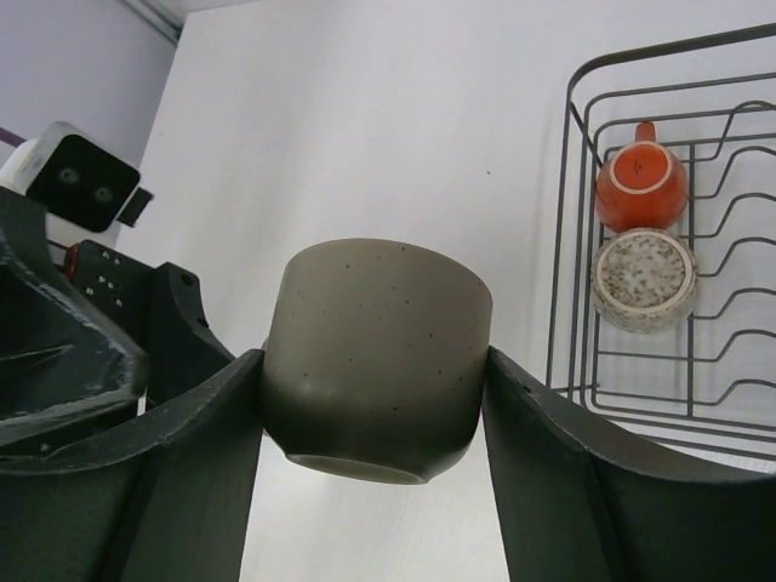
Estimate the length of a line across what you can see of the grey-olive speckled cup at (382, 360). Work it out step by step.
Real size ≈ 5.8 cm
Opposite edges: (265, 344), (484, 375)
Size in pixels = √((484 - 265)² + (375 - 344)²) = 221 px
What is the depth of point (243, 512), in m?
0.11
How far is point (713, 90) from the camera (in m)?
0.38
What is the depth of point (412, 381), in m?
0.11
